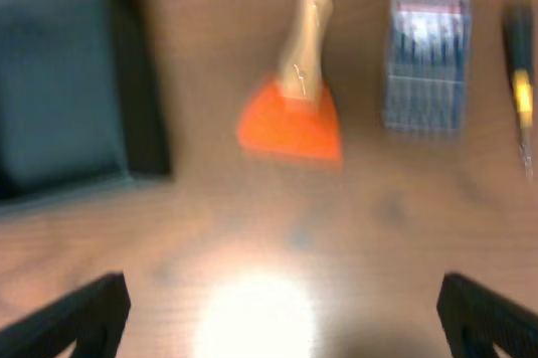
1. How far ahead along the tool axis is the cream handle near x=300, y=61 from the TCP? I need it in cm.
27.6 centimeters.
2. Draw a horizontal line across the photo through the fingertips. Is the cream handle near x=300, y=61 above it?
Yes.
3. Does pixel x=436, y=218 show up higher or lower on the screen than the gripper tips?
Higher.
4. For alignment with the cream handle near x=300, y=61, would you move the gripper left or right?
Right.
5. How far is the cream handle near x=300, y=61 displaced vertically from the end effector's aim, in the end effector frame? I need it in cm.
Up by 4.3 centimeters.
